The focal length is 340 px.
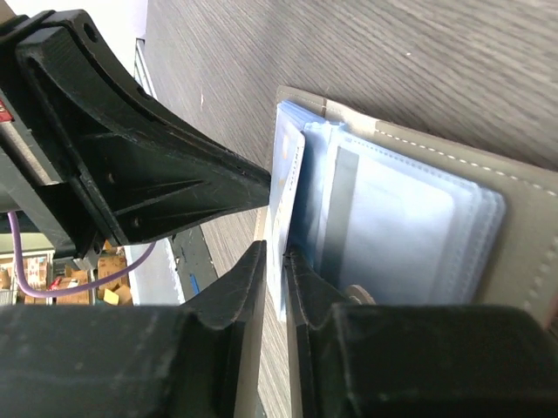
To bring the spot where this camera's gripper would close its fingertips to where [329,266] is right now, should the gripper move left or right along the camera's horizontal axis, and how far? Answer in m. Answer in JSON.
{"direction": "right", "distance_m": 0.021}

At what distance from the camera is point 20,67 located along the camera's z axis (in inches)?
4.48

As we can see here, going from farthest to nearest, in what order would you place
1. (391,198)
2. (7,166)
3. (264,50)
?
1. (264,50)
2. (7,166)
3. (391,198)

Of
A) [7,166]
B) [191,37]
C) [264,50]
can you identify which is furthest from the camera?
[191,37]

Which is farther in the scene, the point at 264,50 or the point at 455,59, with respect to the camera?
the point at 264,50

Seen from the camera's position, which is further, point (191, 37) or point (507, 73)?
point (191, 37)

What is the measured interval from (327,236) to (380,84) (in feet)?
0.197

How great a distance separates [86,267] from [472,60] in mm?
173

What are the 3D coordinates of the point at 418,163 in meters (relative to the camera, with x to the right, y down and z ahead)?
(0.039, -0.013, 0.096)

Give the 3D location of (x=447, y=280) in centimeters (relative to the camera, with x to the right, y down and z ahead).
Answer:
(4.6, 2.0, 9.2)

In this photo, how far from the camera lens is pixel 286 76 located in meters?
0.183

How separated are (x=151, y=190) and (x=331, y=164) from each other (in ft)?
0.306

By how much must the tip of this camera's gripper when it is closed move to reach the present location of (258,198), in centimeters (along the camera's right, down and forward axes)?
(-0.9, -2.3, 3.4)

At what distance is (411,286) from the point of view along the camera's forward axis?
10.1cm

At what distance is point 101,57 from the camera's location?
0.475 ft

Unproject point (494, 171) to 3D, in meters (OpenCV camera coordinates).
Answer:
(0.054, -0.010, 0.086)

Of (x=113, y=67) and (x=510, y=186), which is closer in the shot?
(x=510, y=186)

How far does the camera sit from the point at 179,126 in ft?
0.545

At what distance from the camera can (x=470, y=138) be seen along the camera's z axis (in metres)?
0.098

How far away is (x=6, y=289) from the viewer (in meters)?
3.465

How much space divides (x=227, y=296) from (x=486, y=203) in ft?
0.221

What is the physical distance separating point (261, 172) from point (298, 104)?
4.0 cm

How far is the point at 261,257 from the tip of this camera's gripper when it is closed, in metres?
0.027

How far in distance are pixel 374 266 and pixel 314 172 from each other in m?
0.042

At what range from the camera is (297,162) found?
130mm

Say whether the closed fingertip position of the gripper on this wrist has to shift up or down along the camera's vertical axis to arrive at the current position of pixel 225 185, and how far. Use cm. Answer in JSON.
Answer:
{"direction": "up", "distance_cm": 3.0}

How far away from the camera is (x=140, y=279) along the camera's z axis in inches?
27.76
